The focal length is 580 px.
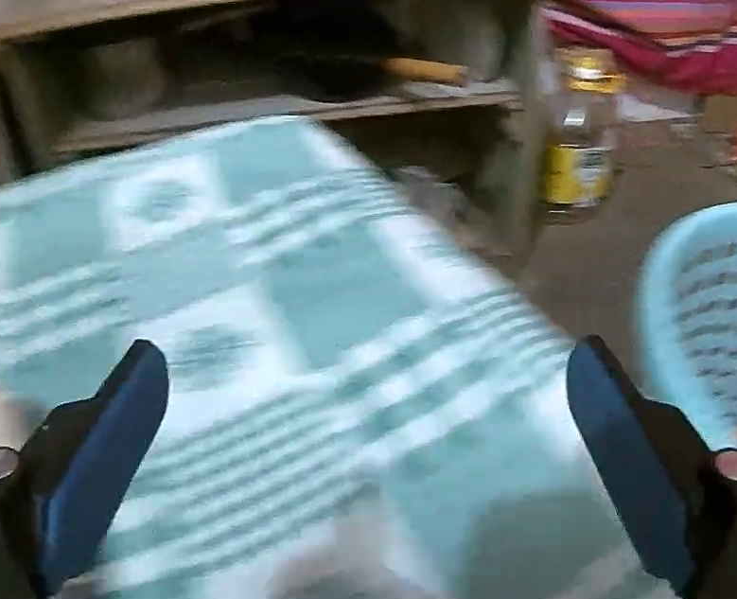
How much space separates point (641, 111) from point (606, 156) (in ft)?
1.428

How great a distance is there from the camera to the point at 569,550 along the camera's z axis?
206mm

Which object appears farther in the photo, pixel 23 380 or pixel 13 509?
pixel 23 380

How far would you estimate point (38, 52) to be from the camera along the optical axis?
2.190 feet

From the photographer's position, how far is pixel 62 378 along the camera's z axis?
279mm

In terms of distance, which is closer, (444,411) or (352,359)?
(444,411)

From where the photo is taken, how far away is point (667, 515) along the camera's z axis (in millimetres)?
73

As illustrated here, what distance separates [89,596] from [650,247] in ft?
3.802

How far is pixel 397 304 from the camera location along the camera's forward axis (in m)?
0.310

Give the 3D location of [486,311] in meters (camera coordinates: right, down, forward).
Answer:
(0.061, 0.007, 0.302)

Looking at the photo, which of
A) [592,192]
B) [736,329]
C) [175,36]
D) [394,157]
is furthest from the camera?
[592,192]

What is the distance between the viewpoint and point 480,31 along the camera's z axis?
768 millimetres

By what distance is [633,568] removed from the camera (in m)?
0.194

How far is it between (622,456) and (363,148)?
38.56 inches

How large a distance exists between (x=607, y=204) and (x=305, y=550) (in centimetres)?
117.5

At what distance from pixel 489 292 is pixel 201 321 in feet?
0.514

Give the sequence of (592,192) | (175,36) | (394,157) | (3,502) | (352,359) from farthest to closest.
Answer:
(592,192) → (394,157) → (175,36) → (352,359) → (3,502)

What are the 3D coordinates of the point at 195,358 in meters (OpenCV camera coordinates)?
(-0.088, 0.032, 0.290)

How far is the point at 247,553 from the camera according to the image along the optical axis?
0.705 feet

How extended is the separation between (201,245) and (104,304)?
0.238 feet

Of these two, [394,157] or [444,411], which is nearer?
[444,411]

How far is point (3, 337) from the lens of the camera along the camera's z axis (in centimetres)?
29.7

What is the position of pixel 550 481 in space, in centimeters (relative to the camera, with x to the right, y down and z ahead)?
(7.5, 7.8, 23.0)
